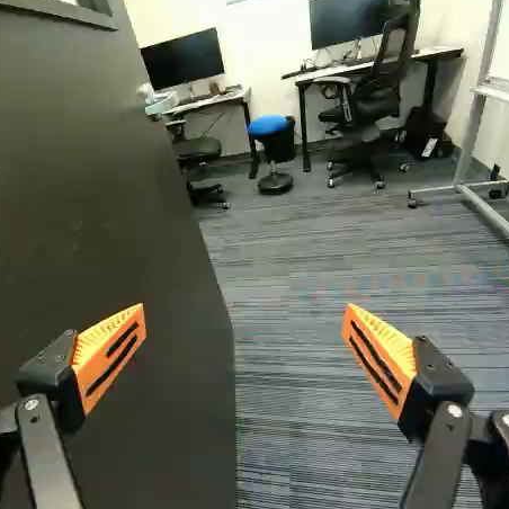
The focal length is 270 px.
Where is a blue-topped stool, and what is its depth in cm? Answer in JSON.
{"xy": [273, 131], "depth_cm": 198.8}
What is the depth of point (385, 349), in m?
0.132
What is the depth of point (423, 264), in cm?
135.2
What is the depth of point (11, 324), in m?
0.200
